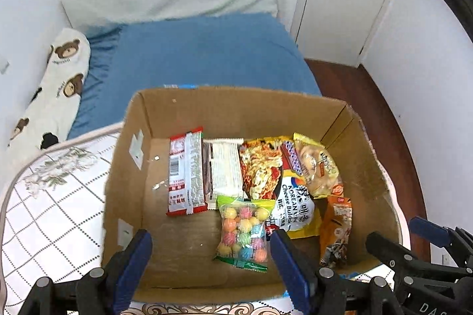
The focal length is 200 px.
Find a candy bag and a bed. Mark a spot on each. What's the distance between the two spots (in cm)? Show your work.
Candy bag: at (243, 234), depth ≈ 23.9 cm
Bed: at (201, 52), depth ≈ 89.6 cm
Offset in the image plane ≈ 71.3 cm
Depth offset = 89.6 − 23.9 = 65.7 cm
Straight-line distance = √(offset in the image plane² + depth offset²) = √(71.3² + 65.7²) = 97.0 cm
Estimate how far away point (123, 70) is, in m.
0.877
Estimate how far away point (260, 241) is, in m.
0.235
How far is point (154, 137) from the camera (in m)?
0.332
